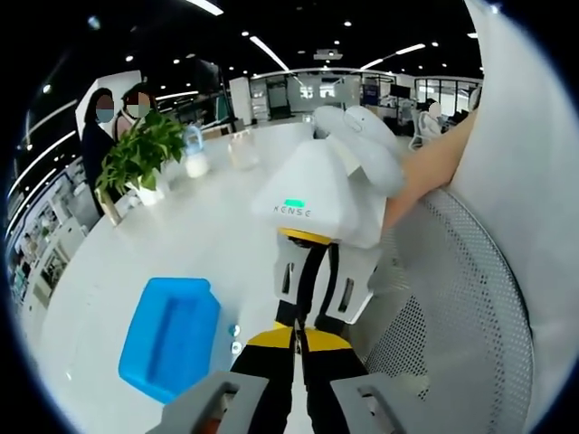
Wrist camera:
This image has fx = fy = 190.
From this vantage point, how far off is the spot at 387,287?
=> Approximately 24 centimeters
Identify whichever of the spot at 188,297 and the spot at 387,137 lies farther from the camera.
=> The spot at 188,297
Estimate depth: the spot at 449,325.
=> Approximately 13 centimeters
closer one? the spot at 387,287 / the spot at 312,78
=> The spot at 387,287
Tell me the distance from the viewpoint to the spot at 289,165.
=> Approximately 9 centimeters
